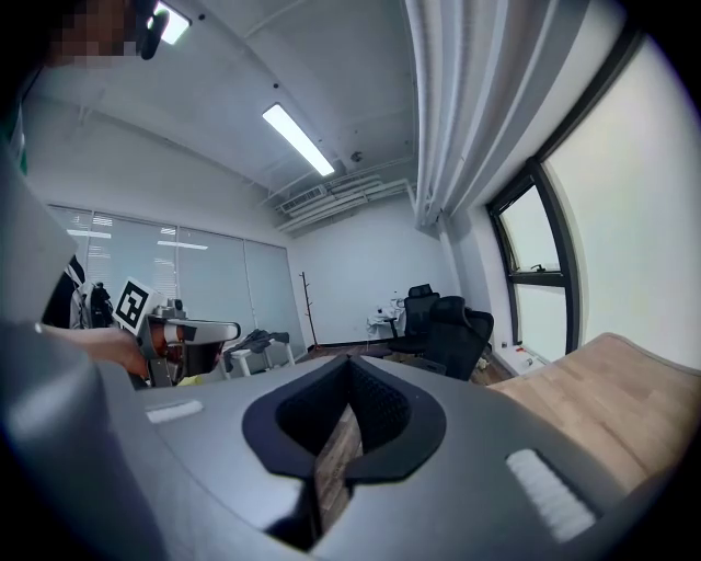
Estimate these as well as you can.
1. Let me check the distance from the surface at 312,129 to the surface at 299,256.
Between the surface at 312,129 and the surface at 299,256, the distance is 244 centimetres.
2. How far is the surface at 379,167 located from the surface at 495,357?
The distance separating the surface at 379,167 and the surface at 495,357 is roughly 319 centimetres.
3. Say the depth of the surface at 299,256.
Judging by eye, the surface at 299,256 is 353 centimetres from the camera.
